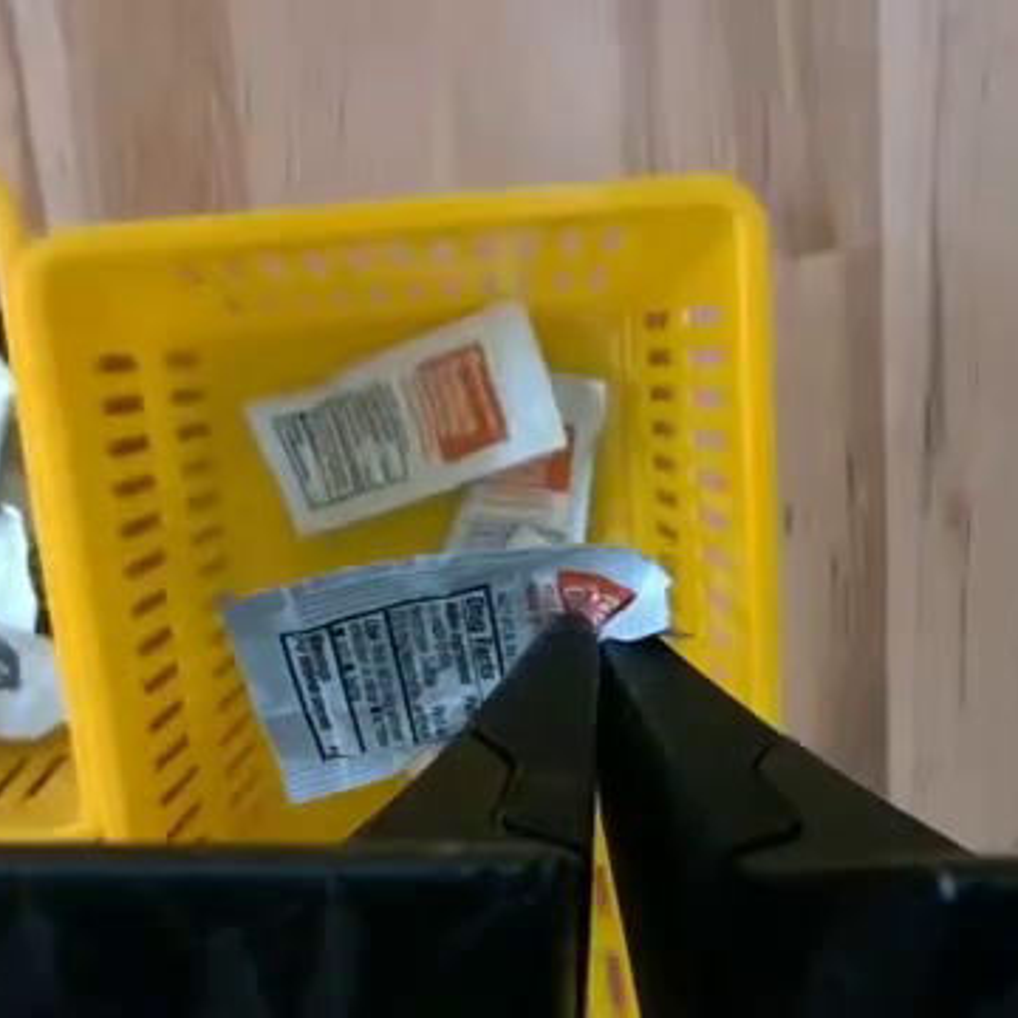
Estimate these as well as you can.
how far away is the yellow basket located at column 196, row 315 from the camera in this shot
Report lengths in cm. 17.0 cm
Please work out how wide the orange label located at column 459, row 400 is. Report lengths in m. 0.016 m
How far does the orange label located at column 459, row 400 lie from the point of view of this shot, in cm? 18.7 cm
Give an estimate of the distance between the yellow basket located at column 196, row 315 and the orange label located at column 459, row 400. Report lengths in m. 0.053 m
